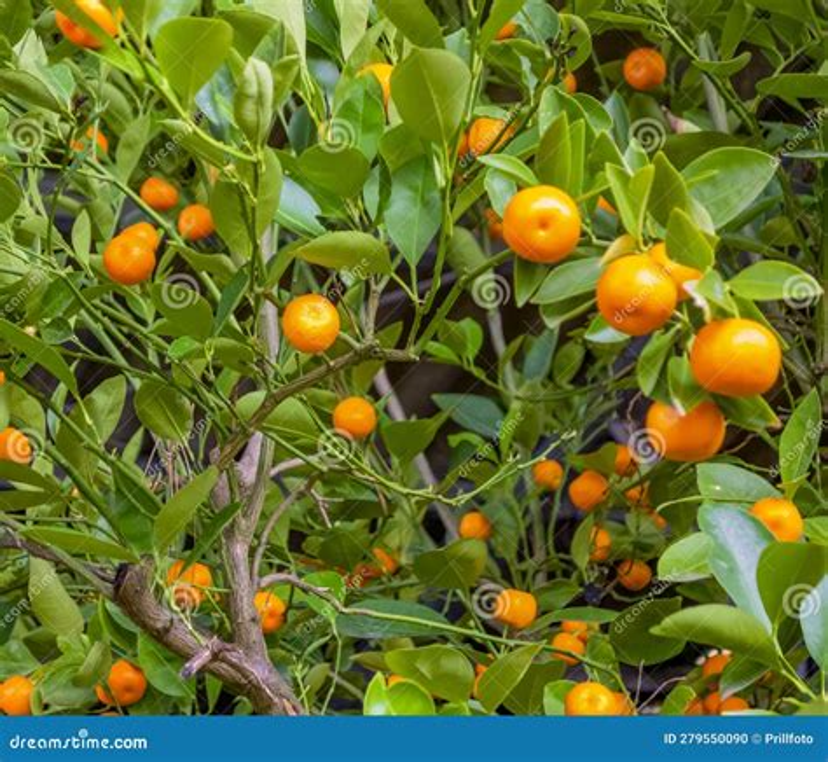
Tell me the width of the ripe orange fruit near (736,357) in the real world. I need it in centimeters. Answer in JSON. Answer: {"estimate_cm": 3.9}
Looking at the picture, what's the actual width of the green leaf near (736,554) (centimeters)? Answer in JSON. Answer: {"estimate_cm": 3.1}
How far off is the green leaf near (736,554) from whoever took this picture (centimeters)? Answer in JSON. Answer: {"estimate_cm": 93.1}
